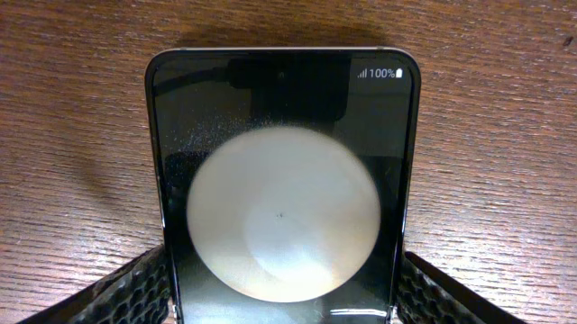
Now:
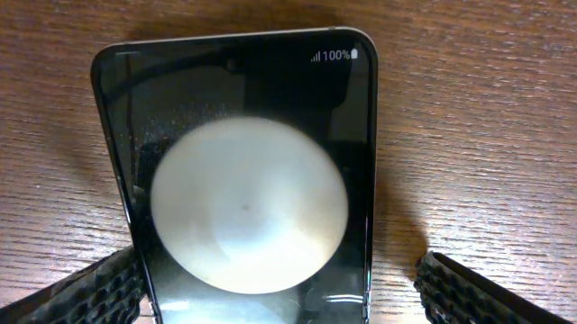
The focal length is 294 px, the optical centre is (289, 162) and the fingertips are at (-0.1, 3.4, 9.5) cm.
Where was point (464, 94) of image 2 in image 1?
[473, 132]
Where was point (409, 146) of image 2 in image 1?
[421, 180]
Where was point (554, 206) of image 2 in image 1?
[563, 239]
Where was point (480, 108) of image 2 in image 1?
[488, 145]
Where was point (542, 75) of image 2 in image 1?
[547, 115]
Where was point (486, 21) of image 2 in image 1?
[492, 65]
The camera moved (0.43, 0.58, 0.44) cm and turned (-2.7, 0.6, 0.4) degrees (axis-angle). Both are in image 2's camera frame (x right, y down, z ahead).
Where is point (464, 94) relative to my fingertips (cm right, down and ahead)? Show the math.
Same point in image 1: (473, 132)
Lens distortion: small
Without the rotation = (473, 132) rotated by (2.7, -0.6, -0.4) degrees = (470, 117)
Parallax in y = 117 - 94 = 23 px
Pixels from centre = 117 - 162 = -45 px
Depth = (focal length * move down - pixels from centre * move ahead) / parallax = (294 * 0.58 - (-45) * 0.44) / 23 = (170.52 - (-19.8)) / 23 = 190.32 / 23 = 8.3 cm
Right of the camera = (x - centre x) * depth / focal length = (464 - 289) * 8.3 / 294 = 4.9 cm
Down from the camera = (y - centre y) * depth / focal length = (94 - 162) * 8.3 / 294 = -1.9 cm
Offset = (right, down, depth) - fingertips = (4.9, -1.9, 8.3) - (-0.1, 3.4, 9.5) = (5.0, -5.3, -1.2) cm
Would the fingertips close on that exact spot? no
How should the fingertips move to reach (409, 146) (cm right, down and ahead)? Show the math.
Same point in image 1: (421, 180)
Lens distortion: small
Without the rotation = (421, 180) rotated by (2.7, -0.6, -0.4) degrees = (417, 165)
Parallax in y = 165 - 146 = 19 px
Pixels from centre = 165 - 162 = 3 px
Depth = (focal length * move down - pixels from centre * move ahead) / parallax = (294 * 0.58 - 3 * 0.44) / 19 = (170.52 - 1.32) / 19 = 169.2 / 19 = 8.9 cm
Right of the camera = (x - centre x) * depth / focal length = (409 - 289) * 8.9 / 294 = 3.6 cm
Down from the camera = (y - centre y) * depth / focal length = (146 - 162) * 8.9 / 294 = -0.5 cm
Offset = (right, down, depth) - fingertips = (3.6, -0.5, 8.9) - (-0.1, 3.4, 9.5) = (3.7, -3.9, -0.6) cm
Would the fingertips close on that exact spot? no
